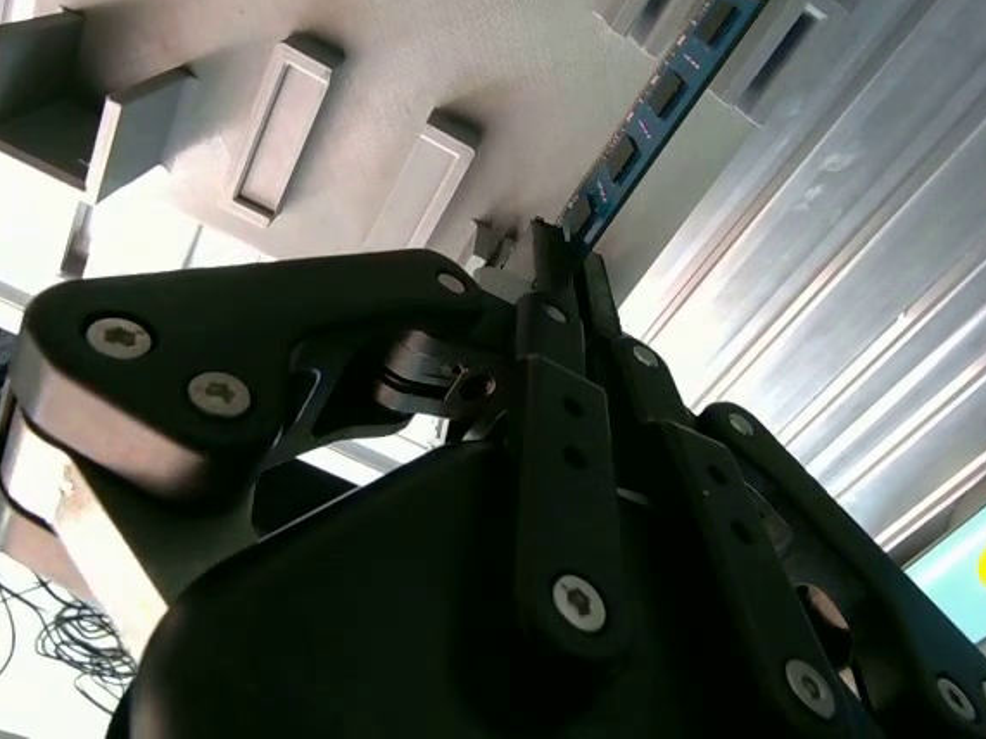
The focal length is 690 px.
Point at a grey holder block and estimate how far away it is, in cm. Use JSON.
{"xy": [299, 66], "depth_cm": 19.7}
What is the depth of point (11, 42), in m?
0.179
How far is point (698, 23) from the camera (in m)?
0.149
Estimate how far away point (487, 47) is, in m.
0.203
